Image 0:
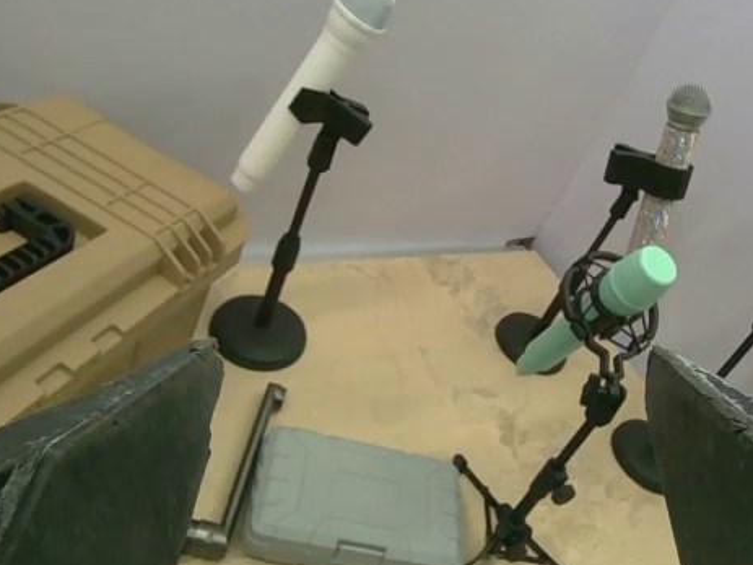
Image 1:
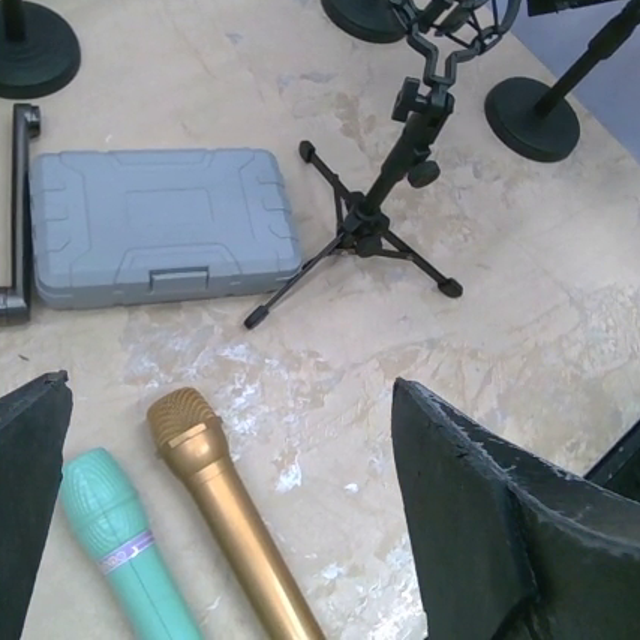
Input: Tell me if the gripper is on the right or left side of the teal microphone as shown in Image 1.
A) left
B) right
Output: B
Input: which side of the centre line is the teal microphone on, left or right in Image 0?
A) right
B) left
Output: A
